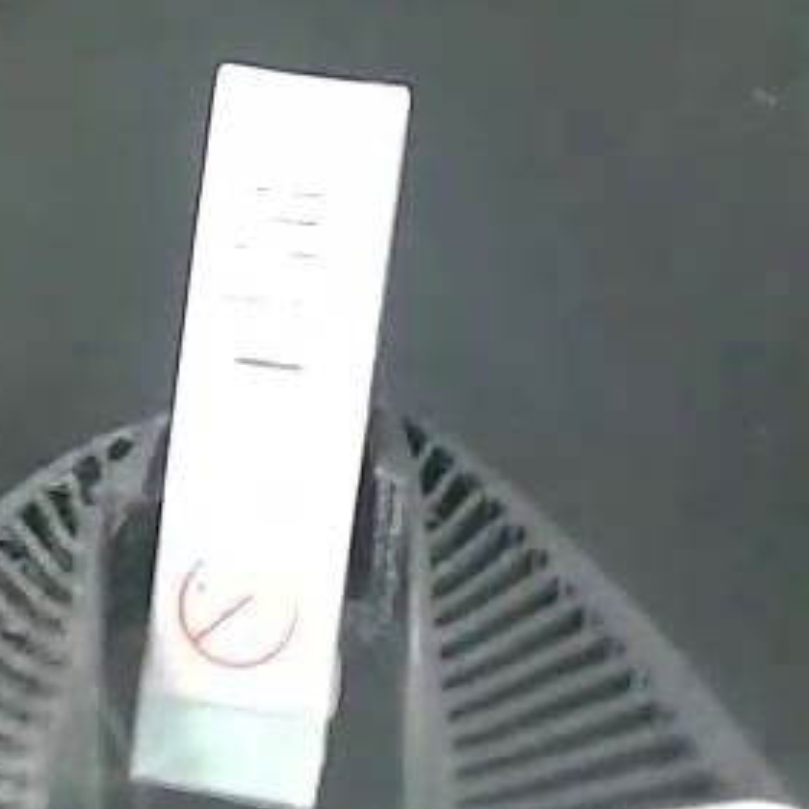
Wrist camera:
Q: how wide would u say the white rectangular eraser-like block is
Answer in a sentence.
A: It's about 1.7 centimeters across.
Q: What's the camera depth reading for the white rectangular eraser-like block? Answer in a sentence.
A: It's about 12.1 centimeters away.
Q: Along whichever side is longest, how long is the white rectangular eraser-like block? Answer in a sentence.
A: I make the white rectangular eraser-like block about 6.6 centimeters.
